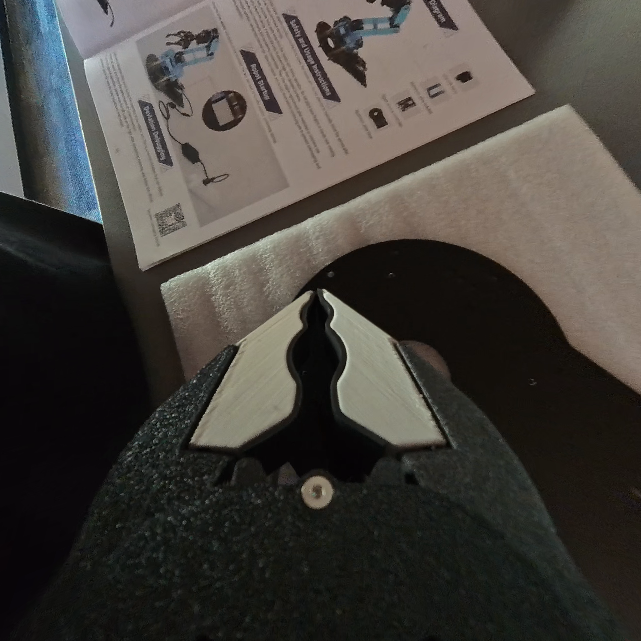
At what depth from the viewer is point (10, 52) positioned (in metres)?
1.887

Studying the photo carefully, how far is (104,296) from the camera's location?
6.86 inches

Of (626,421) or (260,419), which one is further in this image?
(626,421)

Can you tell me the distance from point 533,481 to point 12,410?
23.5 centimetres

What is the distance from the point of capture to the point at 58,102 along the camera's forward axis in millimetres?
1744

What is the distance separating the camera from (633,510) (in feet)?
0.402

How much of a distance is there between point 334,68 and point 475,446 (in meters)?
0.253

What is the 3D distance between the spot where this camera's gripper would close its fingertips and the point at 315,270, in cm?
2.3

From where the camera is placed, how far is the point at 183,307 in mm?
175

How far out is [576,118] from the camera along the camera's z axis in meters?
0.164

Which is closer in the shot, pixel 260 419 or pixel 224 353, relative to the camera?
pixel 260 419

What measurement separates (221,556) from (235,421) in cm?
2.9

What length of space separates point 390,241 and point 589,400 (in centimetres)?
12.9

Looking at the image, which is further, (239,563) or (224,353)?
(224,353)

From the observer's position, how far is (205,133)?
0.659ft

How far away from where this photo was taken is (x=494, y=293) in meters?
0.149

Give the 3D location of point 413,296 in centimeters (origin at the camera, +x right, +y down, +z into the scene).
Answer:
(5.3, -1.4, 15.4)

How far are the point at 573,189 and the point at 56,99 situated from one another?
9.202 feet

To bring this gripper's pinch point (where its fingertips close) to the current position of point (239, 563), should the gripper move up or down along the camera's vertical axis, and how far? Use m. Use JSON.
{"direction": "down", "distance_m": 0.054}

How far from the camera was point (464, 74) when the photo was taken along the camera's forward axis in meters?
0.182

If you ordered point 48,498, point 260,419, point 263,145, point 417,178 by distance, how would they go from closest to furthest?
1. point 260,419
2. point 48,498
3. point 417,178
4. point 263,145

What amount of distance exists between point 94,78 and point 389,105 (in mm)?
244

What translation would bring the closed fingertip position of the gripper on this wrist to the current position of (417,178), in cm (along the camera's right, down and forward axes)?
(6.2, -7.5, 1.9)

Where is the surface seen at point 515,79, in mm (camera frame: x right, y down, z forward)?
(128, -159, 177)

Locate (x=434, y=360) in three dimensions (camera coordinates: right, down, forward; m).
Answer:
(0.062, 0.022, 0.147)

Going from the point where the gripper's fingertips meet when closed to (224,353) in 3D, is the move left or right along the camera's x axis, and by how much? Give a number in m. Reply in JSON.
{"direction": "left", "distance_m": 0.032}

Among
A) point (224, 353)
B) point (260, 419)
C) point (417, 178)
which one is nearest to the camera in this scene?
point (260, 419)
